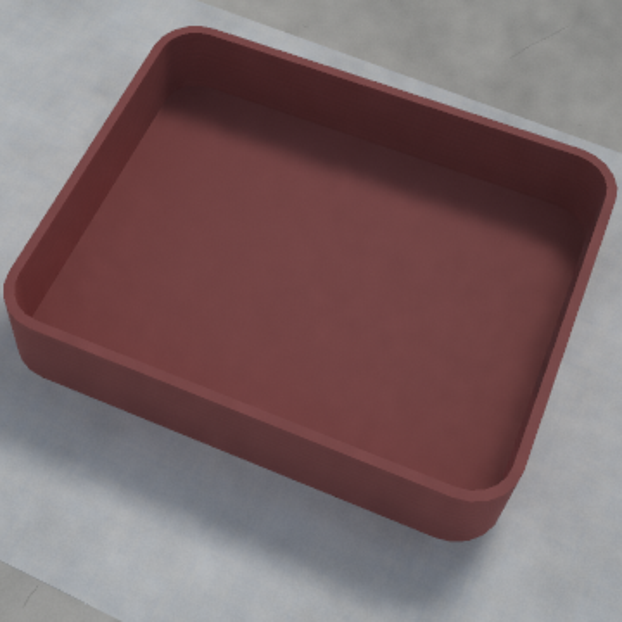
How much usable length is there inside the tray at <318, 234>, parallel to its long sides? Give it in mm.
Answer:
about 199 millimeters
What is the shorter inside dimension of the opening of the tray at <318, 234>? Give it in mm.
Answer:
about 162 millimeters
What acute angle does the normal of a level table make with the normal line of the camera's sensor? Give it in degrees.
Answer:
about 32°
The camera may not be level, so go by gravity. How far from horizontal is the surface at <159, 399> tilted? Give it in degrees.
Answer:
about 90°
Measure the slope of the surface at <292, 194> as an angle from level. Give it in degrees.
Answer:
about 0°
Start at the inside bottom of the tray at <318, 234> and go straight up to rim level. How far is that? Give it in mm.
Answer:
about 35 millimeters
